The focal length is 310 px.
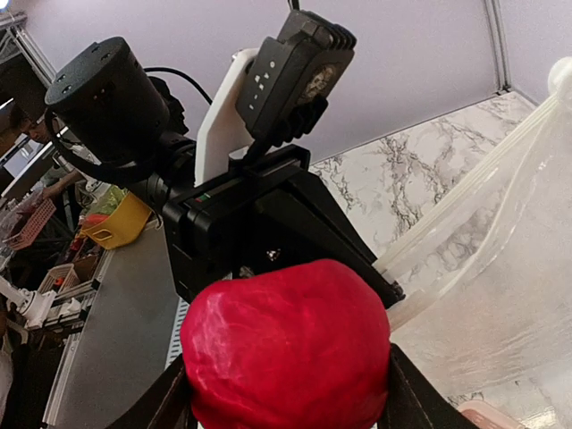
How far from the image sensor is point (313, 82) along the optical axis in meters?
0.109

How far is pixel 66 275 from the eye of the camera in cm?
126.8

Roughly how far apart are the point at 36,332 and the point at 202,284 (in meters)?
1.101

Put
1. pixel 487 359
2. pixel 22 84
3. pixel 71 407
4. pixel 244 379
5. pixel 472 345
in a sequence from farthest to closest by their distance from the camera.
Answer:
pixel 22 84 > pixel 71 407 > pixel 472 345 > pixel 487 359 > pixel 244 379

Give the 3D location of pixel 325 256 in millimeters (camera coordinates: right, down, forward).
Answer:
(21, 20, 135)

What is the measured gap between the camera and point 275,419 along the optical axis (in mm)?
63

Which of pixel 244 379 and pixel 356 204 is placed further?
pixel 356 204

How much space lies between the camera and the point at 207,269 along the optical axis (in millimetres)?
143

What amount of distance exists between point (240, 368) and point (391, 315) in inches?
3.69

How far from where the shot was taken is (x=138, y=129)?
0.157 m

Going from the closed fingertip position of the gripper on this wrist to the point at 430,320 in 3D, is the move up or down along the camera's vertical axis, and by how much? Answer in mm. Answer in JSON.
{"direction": "down", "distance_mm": 84}

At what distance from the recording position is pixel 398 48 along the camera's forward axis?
59.5cm

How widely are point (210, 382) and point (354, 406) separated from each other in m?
0.038

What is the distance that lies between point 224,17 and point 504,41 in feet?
2.145

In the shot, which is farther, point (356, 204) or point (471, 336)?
point (356, 204)

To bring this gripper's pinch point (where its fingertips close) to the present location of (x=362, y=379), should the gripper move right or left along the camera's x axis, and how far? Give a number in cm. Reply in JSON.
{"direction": "right", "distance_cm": 2.1}

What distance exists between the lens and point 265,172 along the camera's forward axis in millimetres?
166

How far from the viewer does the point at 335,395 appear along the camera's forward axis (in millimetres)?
67

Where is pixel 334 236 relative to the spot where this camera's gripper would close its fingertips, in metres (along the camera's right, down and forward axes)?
(0.024, -0.041, 0.046)

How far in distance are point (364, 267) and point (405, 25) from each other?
0.657 meters

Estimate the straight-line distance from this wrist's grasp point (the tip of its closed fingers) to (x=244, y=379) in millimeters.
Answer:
32

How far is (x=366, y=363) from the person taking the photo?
7.2 centimetres

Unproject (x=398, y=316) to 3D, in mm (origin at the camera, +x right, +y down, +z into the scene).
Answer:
(57, 50, 134)

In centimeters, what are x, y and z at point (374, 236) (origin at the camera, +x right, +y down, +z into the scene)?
(15.2, 3.9, 47.8)

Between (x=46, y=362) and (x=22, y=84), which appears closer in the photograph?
(x=22, y=84)

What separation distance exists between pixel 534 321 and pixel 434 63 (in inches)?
23.44

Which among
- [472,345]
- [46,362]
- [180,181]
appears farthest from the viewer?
[46,362]
